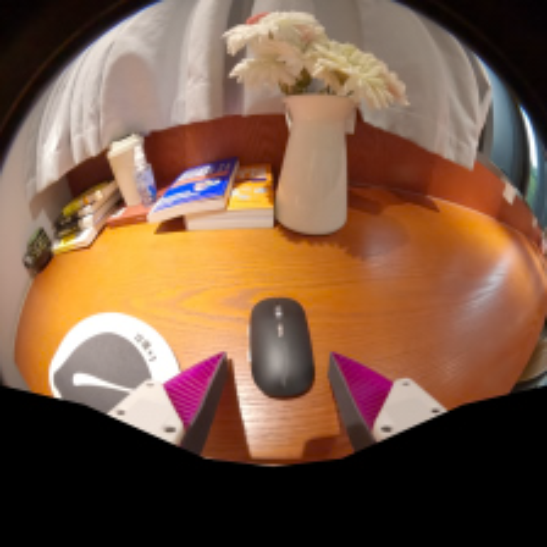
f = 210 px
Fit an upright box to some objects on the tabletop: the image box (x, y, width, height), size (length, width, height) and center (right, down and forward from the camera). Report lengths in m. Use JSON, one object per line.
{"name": "black computer mouse", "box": [249, 298, 66, 100], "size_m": [0.098, 0.056, 0.028], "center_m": [0.007, 0.071, 0.197]}

